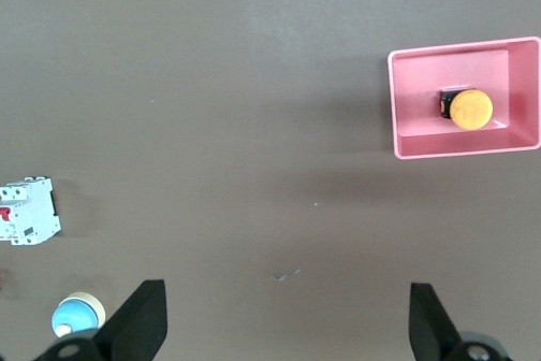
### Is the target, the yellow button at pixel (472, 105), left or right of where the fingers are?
The yellow button at pixel (472, 105)? right.

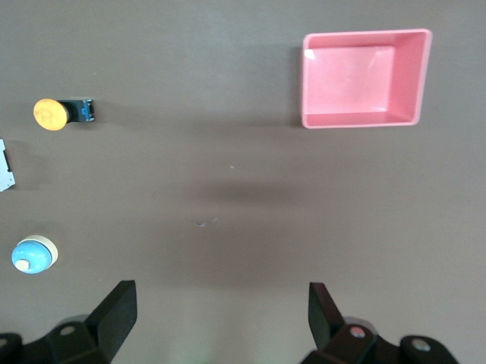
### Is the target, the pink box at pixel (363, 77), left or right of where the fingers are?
The pink box at pixel (363, 77)? right.

